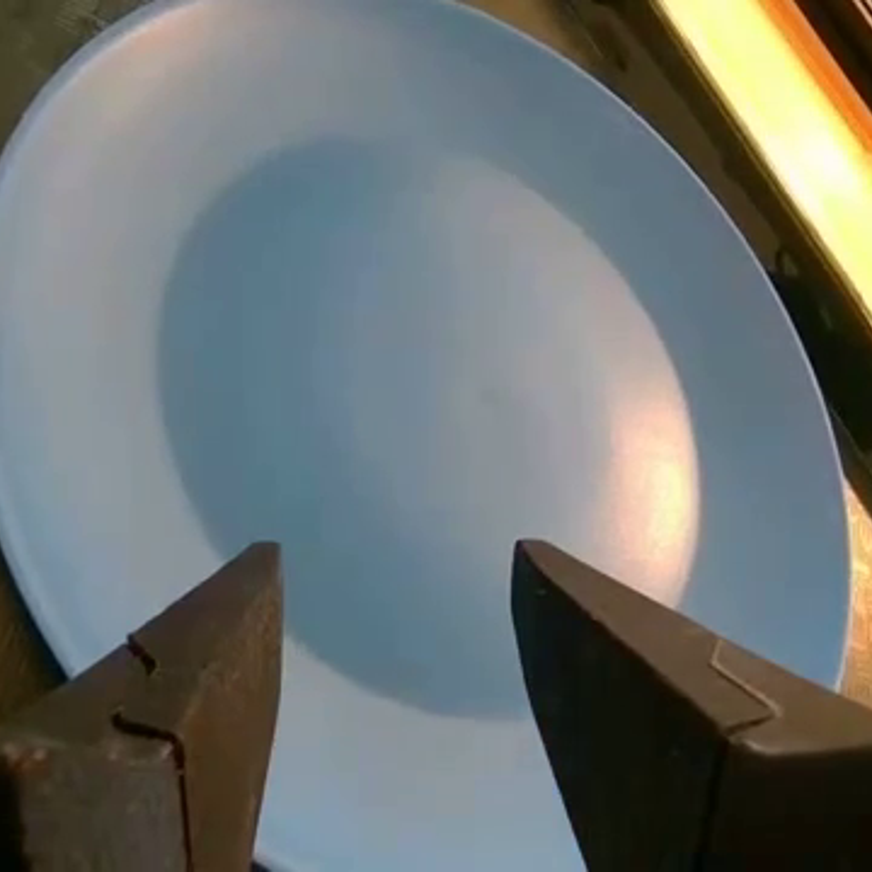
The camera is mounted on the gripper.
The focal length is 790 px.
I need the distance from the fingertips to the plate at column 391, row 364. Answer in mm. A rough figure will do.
98

